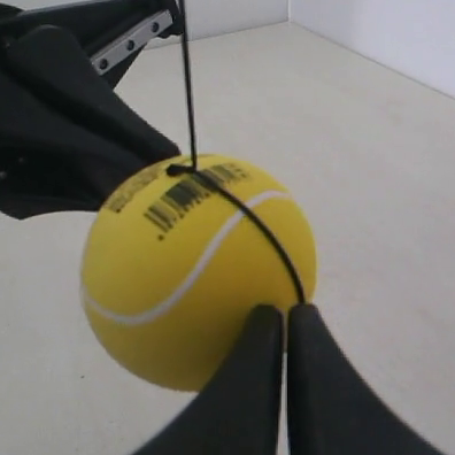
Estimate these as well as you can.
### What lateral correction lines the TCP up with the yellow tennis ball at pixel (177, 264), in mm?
Left 22 mm.

